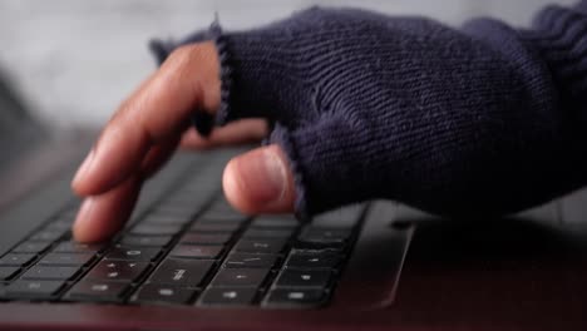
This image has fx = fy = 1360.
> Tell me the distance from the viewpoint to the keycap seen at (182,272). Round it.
34 cm
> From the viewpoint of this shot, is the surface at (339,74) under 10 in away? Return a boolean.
false
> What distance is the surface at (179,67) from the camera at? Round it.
35 cm
